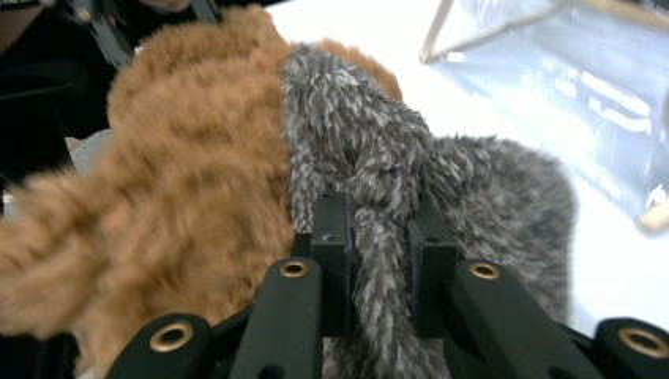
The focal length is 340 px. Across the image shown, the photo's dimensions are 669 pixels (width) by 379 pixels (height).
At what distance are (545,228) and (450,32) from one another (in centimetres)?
34.7

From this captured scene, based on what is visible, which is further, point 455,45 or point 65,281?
point 455,45

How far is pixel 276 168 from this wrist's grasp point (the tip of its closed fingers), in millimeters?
39

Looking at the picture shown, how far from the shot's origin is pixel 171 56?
198 mm

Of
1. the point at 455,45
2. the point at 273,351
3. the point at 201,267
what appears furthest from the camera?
the point at 455,45

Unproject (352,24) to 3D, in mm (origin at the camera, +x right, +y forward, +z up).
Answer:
(24, 445, 215)

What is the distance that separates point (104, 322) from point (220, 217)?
4.1cm

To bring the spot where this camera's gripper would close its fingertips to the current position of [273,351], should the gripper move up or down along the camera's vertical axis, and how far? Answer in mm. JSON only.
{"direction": "down", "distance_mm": 17}

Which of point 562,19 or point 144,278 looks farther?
point 562,19

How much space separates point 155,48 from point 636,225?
30.2 centimetres

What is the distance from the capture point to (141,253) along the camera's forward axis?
0.095 metres

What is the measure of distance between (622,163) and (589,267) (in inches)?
3.64

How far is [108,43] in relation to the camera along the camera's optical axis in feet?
0.674

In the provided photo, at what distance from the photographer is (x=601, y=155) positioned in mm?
238

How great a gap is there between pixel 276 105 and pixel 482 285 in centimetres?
12.8

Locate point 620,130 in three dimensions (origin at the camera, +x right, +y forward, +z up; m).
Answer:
(0.211, 0.251, 0.043)

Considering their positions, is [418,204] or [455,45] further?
[455,45]

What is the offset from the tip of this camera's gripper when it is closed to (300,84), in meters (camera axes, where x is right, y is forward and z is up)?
(-0.020, 0.005, 0.043)

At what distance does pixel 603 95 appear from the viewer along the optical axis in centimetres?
27.9

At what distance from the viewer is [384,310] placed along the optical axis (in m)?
0.076

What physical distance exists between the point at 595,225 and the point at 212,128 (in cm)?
22.1

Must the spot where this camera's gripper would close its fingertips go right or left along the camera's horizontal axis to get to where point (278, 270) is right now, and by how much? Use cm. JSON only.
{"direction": "left", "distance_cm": 2.0}

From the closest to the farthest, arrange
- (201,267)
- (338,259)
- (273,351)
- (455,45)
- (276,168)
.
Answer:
1. (273,351)
2. (338,259)
3. (201,267)
4. (276,168)
5. (455,45)

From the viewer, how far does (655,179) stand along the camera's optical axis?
218 mm

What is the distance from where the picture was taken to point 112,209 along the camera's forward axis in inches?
4.12

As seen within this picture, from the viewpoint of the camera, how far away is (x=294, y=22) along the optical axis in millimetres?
478

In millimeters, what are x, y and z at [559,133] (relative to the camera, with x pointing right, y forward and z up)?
(171, 258, 42)
